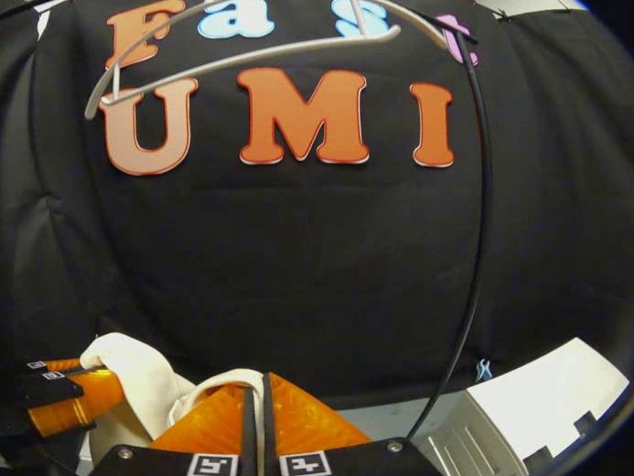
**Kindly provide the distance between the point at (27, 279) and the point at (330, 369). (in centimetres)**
123.7 centimeters

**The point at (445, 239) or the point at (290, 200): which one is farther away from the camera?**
the point at (445, 239)

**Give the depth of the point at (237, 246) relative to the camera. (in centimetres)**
90.5 centimeters

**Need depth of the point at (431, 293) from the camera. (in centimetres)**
107.8 centimeters

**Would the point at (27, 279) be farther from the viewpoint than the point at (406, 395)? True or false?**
false

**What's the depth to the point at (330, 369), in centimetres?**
111.1 centimeters

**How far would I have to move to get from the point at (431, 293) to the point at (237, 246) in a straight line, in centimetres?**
76.0 centimeters

